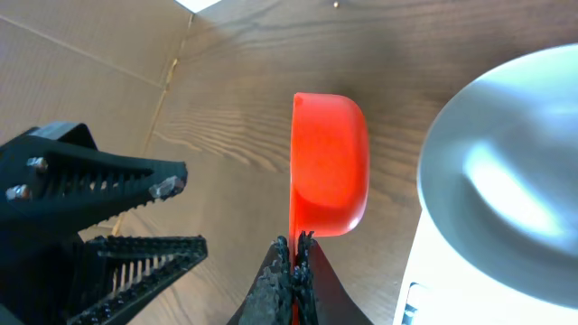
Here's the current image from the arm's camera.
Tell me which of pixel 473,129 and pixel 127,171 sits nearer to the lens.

In the depth comparison of pixel 473,129 and pixel 127,171, the closer one is pixel 127,171.

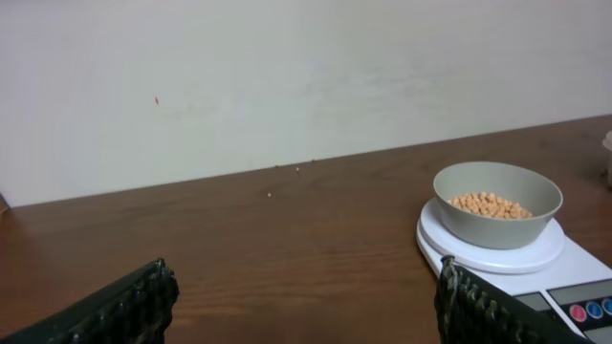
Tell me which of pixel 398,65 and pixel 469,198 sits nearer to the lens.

In the depth comparison of pixel 398,65 and pixel 469,198, the closer one is pixel 469,198.

